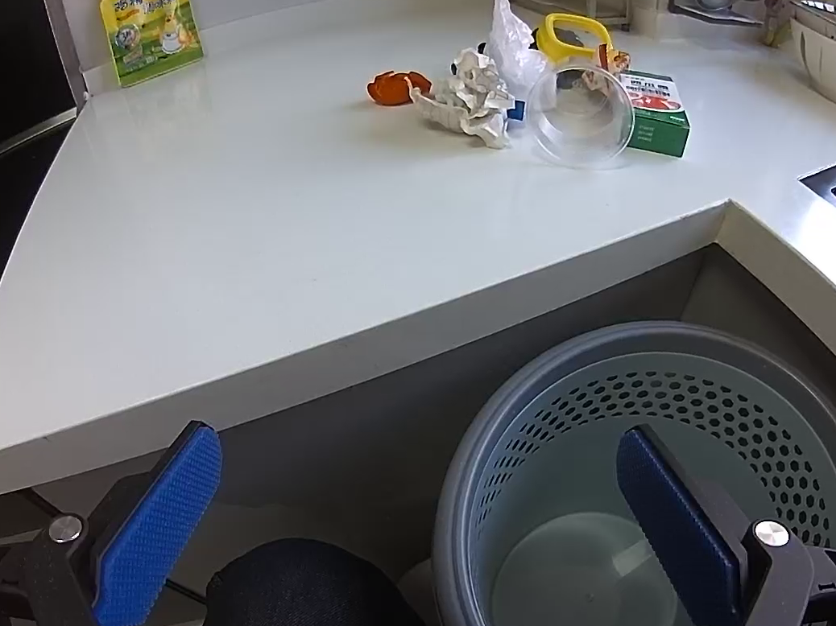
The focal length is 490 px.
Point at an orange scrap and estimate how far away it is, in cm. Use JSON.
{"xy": [392, 88], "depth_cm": 37.9}
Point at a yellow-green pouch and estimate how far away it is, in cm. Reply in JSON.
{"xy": [151, 20], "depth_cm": 52.1}
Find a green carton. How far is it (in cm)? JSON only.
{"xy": [658, 121], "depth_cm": 30.7}
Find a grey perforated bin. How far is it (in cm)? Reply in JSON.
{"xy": [568, 481], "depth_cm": 38.4}
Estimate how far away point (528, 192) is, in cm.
28.8
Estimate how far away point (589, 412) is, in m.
0.337
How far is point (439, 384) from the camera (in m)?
0.282
